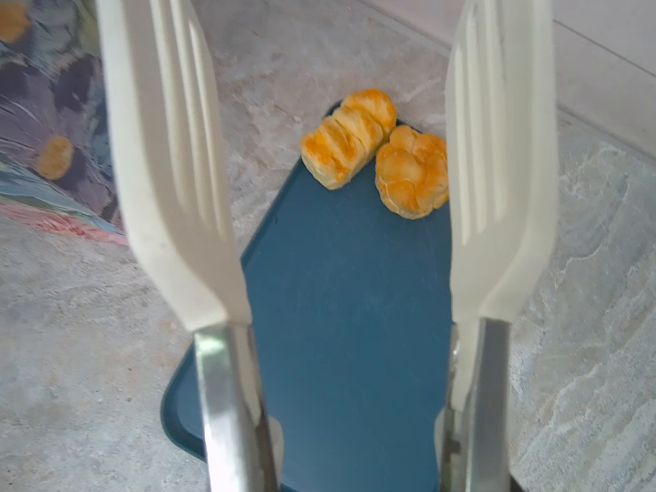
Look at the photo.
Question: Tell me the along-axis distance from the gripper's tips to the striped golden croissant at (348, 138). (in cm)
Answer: 31.2 centimetres.

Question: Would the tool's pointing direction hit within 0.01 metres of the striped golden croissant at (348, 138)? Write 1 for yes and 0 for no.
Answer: 0

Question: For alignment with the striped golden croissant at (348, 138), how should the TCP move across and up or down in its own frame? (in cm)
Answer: Left by 0.8 centimetres and up by 3.3 centimetres.

